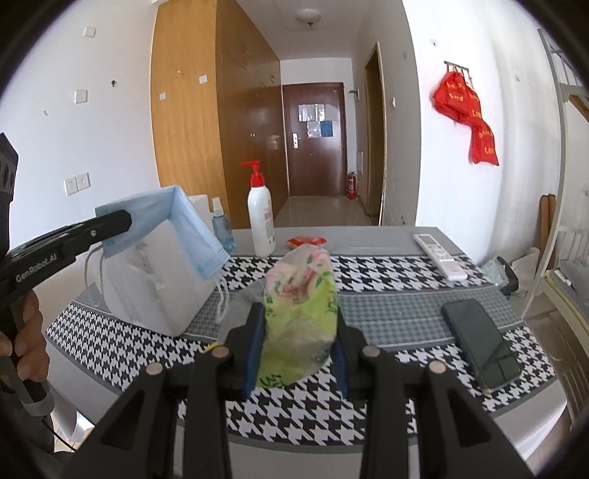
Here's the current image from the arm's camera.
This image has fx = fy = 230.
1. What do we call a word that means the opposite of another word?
A word with the opposite meaning is called an antonym.
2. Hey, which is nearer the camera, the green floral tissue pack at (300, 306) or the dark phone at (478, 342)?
The green floral tissue pack
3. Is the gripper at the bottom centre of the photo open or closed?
Open
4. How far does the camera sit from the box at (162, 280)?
Approximately 9.6 inches
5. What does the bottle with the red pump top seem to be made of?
Plastic
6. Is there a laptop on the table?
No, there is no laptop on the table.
